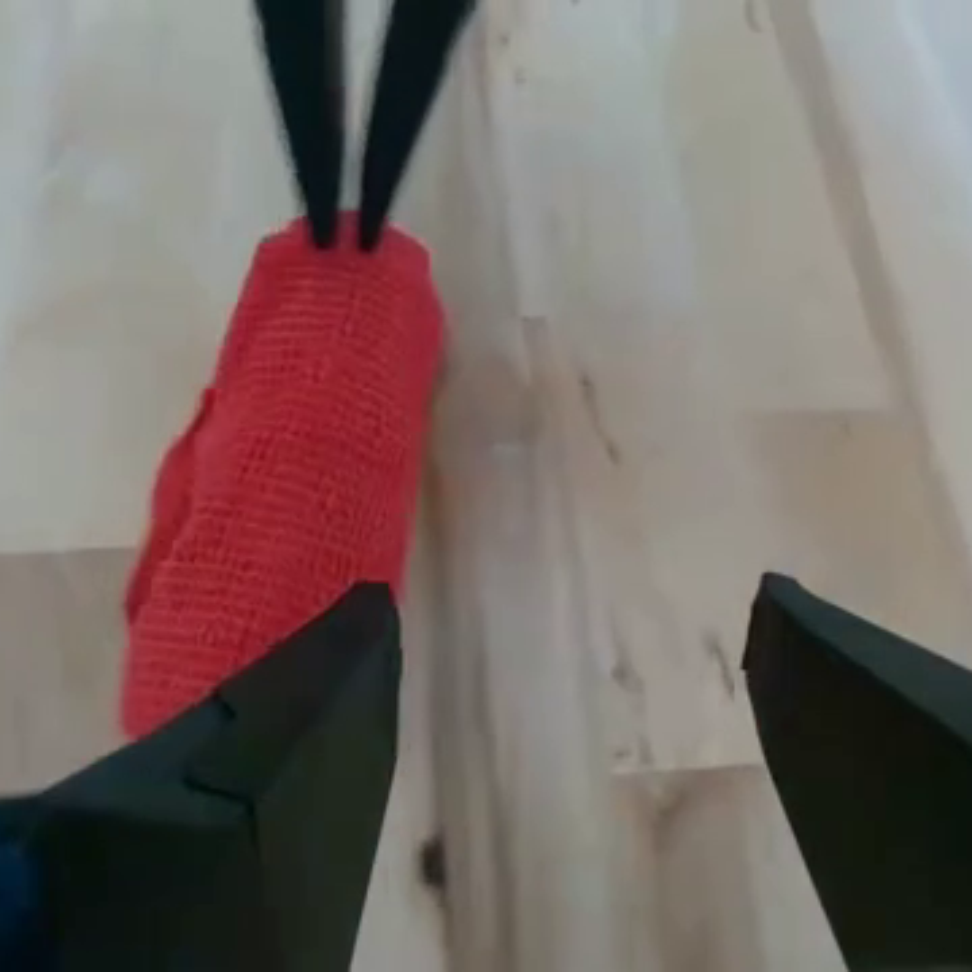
The arm's lateral step to align the jaws with the red fabric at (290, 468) is 4cm left.
In the gripper's forward direction, the gap from the tips to the red fabric measures 4cm.
